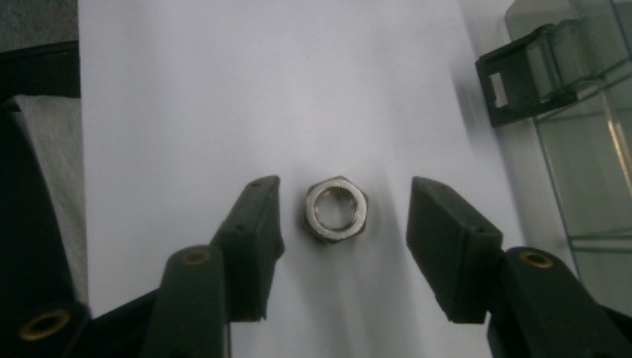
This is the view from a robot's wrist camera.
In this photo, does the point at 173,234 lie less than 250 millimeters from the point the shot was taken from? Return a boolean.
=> True
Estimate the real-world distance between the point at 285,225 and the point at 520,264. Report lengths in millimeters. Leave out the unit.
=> 76
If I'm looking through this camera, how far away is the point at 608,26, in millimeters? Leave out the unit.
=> 90
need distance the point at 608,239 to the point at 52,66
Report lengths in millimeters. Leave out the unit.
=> 362
